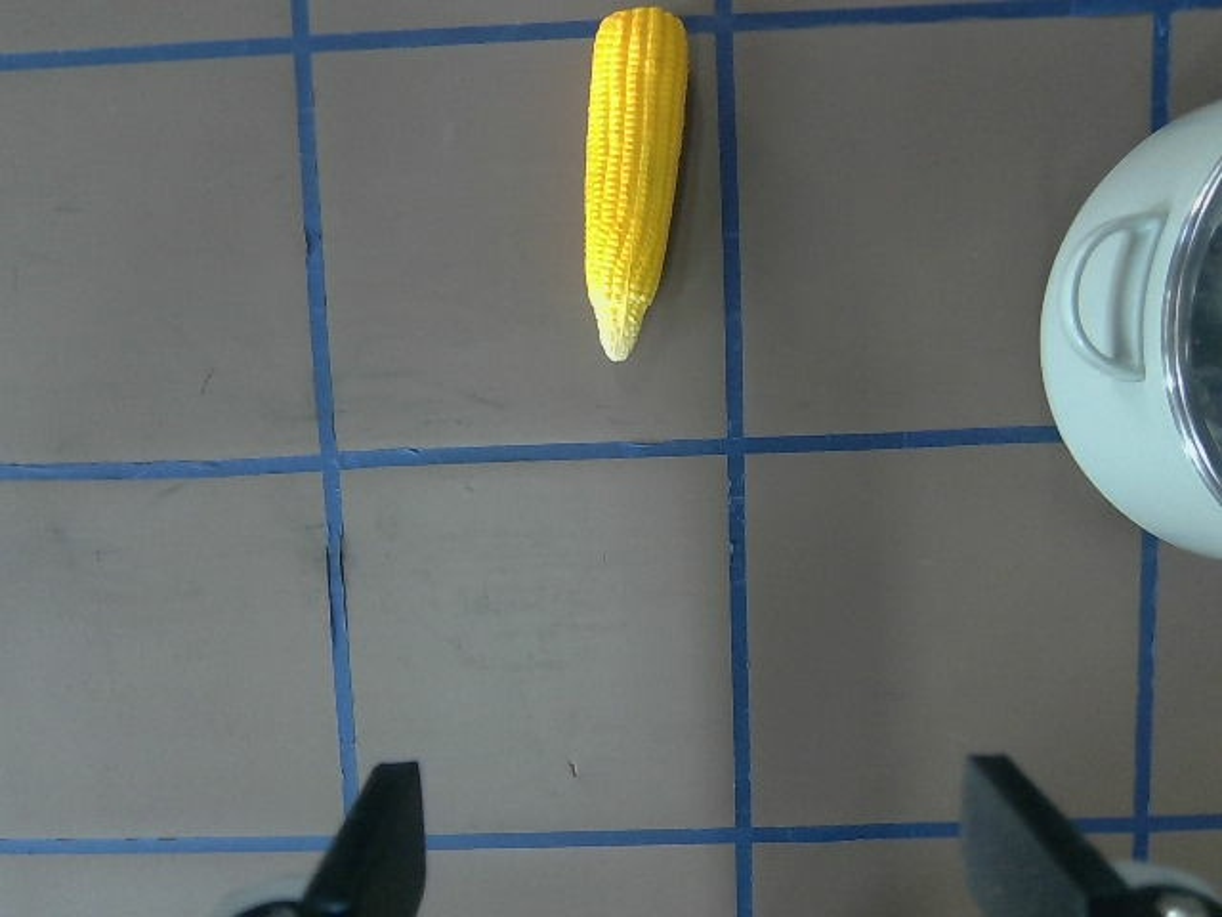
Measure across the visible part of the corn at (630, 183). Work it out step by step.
True size ≈ 4.9 cm
Edge pixels: (585, 180), (676, 187)
Size in the image = √((676 − 585)² + (187 − 180)²) = 91 px
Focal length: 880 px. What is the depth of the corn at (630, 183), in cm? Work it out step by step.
Depth = focal length × true size ÷ size in the image = 880 × 4.9 ÷ 91 = 47.4 cm
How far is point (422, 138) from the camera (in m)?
0.50
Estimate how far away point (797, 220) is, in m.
0.50
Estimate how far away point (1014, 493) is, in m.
0.51
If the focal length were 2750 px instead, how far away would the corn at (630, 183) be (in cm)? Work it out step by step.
Depth = focal length × true size ÷ size in the image = 2750 × 4.9 ÷ 91 = 148.1 cm
